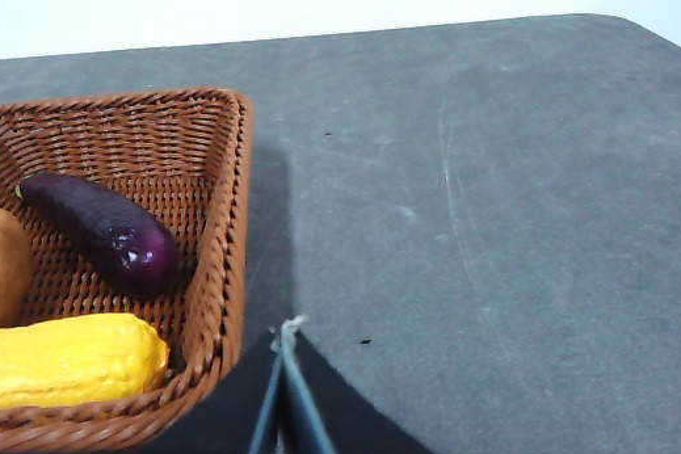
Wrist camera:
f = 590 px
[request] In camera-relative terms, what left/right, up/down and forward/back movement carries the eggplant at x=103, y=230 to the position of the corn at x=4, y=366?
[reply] left 0.3 in, then down 1.9 in, then back 3.4 in
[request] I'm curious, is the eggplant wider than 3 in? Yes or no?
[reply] no
